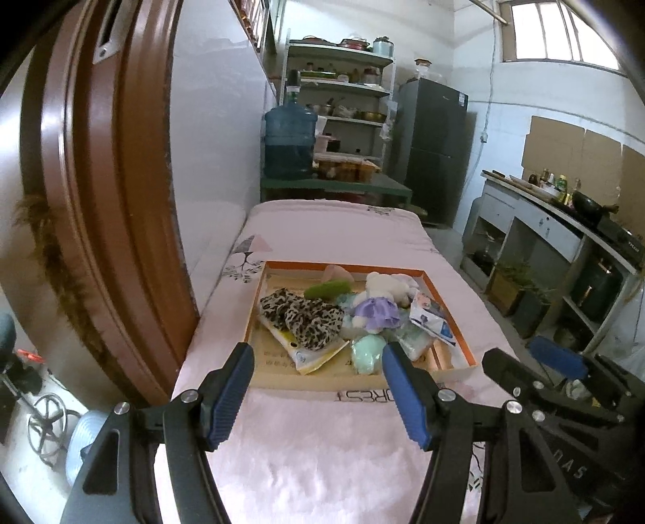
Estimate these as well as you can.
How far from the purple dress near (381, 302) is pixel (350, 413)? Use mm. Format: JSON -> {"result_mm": 141}
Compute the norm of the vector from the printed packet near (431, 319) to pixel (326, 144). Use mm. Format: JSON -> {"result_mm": 1583}
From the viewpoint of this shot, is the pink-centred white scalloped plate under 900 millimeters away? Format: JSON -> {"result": null}
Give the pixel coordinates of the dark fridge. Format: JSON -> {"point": [437, 149]}
